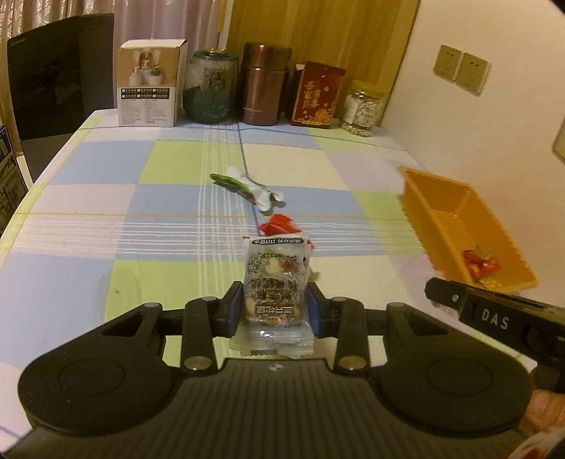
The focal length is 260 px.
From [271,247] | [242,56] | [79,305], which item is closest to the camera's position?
[271,247]

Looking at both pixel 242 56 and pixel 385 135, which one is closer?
pixel 242 56

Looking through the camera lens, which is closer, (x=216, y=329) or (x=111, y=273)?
(x=216, y=329)

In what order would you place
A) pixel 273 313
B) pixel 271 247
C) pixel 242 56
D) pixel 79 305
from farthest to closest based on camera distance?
pixel 242 56, pixel 79 305, pixel 271 247, pixel 273 313

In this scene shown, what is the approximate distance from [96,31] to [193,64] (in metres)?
0.442

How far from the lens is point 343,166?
0.509 m

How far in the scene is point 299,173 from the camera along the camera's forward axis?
0.460 meters

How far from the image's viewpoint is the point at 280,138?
0.554 metres

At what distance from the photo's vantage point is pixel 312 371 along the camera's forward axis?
58 millimetres

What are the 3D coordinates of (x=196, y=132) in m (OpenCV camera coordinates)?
(-0.164, -0.189, 0.511)

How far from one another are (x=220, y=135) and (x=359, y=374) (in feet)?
1.759

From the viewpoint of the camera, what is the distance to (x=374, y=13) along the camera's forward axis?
0.502 m

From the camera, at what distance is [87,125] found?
1.543ft

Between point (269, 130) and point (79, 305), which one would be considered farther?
point (269, 130)

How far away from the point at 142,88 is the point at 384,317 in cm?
56.1

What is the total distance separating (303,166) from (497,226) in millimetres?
395

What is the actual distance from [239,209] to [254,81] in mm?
334

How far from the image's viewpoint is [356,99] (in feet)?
1.986

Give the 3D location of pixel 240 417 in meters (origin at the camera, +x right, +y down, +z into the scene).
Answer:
(-0.007, 0.039, 0.043)

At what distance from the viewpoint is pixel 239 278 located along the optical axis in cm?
28.0

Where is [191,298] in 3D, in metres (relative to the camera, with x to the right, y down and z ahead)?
(-0.084, 0.075, 0.249)

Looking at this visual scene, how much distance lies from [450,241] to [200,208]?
33.6 centimetres

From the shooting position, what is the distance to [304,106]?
586 millimetres
